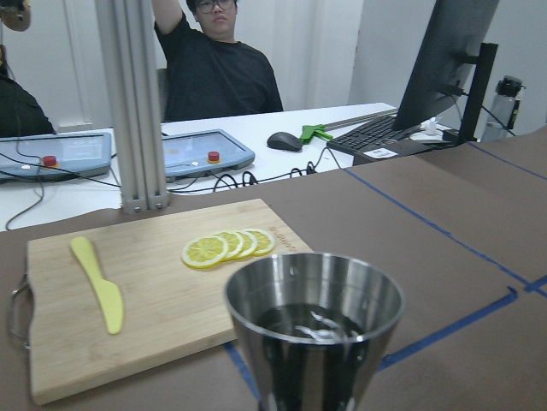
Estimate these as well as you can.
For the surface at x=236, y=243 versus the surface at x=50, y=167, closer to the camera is the surface at x=236, y=243.
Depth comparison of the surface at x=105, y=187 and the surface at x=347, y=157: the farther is the surface at x=347, y=157.
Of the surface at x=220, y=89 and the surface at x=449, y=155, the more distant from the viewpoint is the surface at x=220, y=89.
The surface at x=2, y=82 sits 1237 millimetres from the camera.
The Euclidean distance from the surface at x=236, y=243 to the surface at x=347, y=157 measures 708 millimetres.
